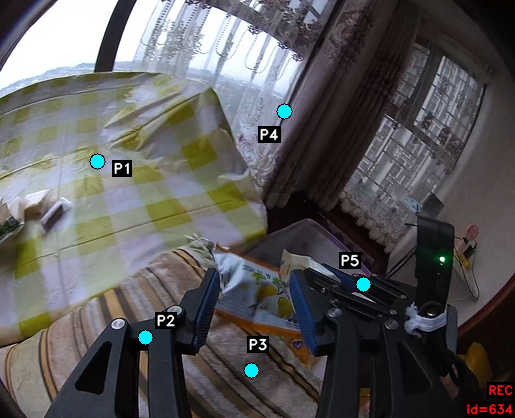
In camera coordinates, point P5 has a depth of 17.7 cm.
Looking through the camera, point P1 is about 28.2 cm away.
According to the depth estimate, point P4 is 108.1 cm from the camera.
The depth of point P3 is 11.5 cm.
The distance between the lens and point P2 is 6.2 cm.
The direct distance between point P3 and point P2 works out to 9.1 cm.
